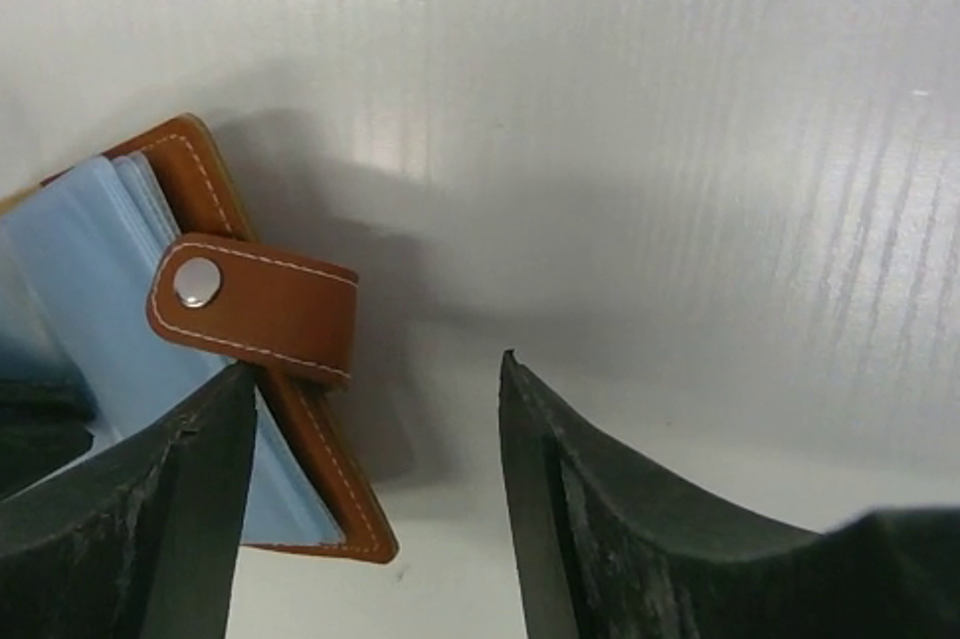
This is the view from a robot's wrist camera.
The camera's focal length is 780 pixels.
The Euclidean distance from the gripper fingertips to the leather cover near [280, 315] is two centimetres.
The gripper's remaining advance to be level with the card holder near [56, 275] is four centimetres.
Horizontally, the card holder near [56, 275] is offset from the gripper to the left.
